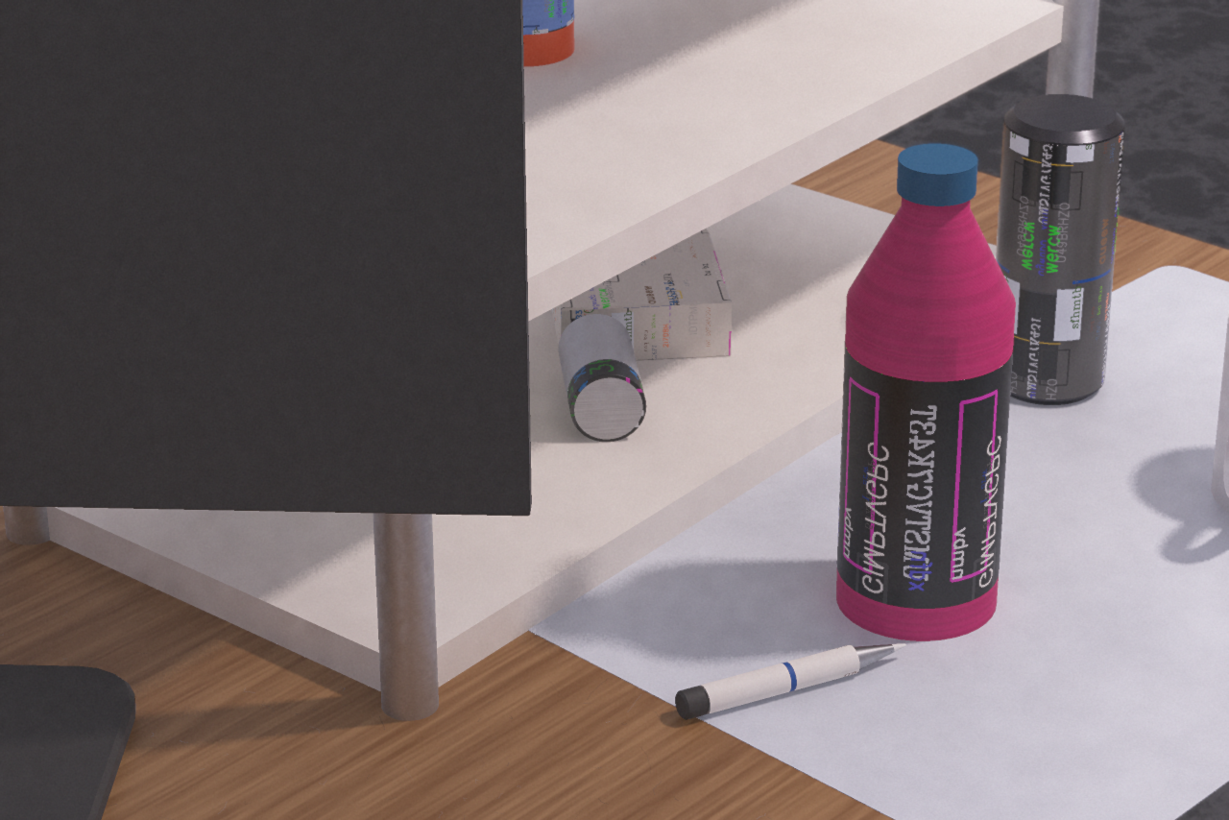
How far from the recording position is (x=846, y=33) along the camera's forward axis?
1380mm

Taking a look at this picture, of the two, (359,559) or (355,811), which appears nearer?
(355,811)

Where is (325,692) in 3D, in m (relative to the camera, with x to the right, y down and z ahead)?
(-0.112, 0.109, 1.172)

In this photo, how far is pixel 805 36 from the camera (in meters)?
1.375

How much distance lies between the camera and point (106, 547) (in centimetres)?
125.4

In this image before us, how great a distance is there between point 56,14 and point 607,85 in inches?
15.93

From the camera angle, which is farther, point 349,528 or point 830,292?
point 830,292

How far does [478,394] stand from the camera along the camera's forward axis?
101.1cm

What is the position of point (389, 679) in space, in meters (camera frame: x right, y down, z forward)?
(-0.085, 0.102, 1.149)

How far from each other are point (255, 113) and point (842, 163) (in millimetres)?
712

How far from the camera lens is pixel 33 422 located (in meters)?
1.024

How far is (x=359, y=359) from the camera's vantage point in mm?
1007

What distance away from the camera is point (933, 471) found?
3.834 feet

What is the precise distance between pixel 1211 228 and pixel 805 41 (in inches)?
91.63

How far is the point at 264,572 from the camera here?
1.219 m

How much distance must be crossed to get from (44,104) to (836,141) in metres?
0.422

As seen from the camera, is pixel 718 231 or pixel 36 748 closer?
pixel 36 748
